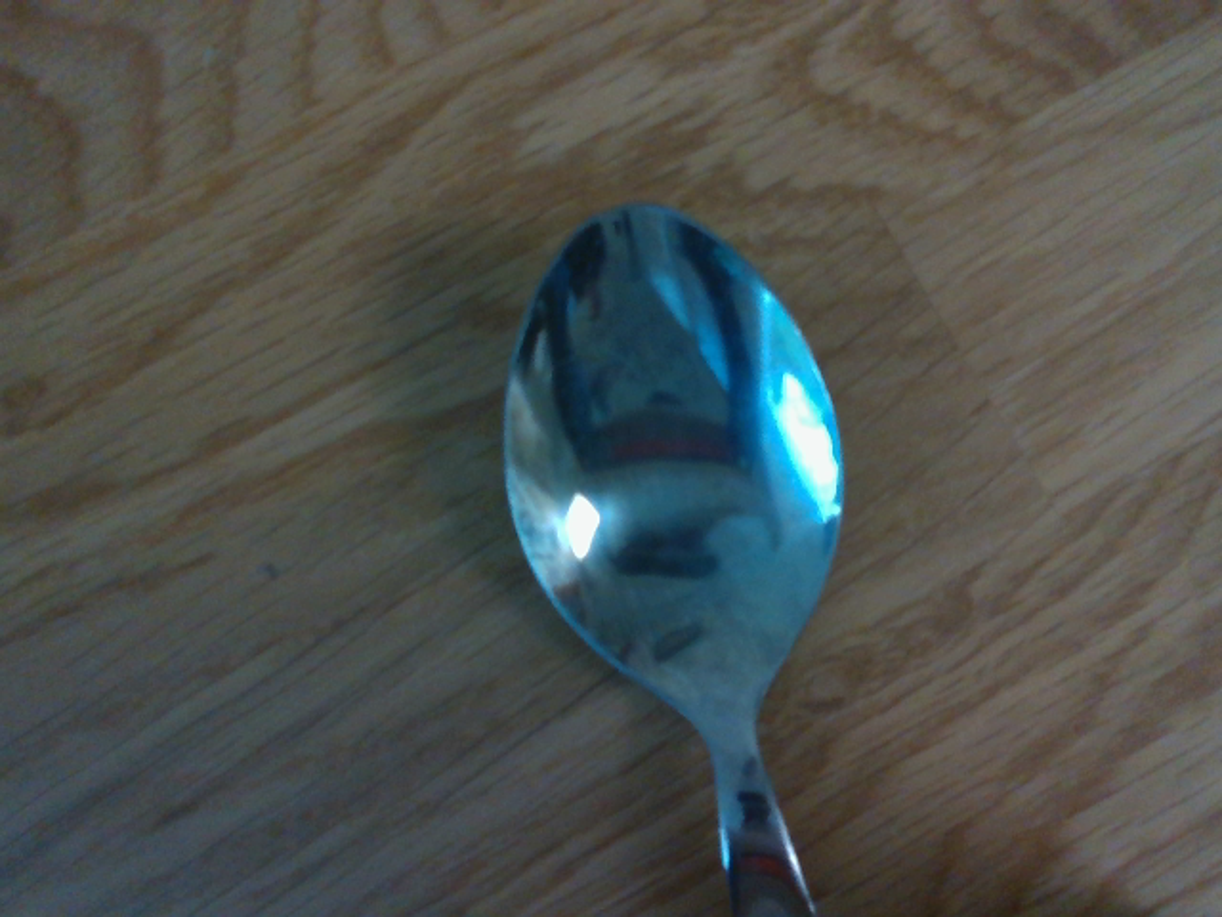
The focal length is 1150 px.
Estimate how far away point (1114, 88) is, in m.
0.17
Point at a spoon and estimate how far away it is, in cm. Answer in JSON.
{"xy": [669, 480], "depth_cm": 13.5}
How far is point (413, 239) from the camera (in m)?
0.17
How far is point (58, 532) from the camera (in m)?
0.16
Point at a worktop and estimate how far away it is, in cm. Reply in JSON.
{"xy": [230, 574], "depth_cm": 15.8}
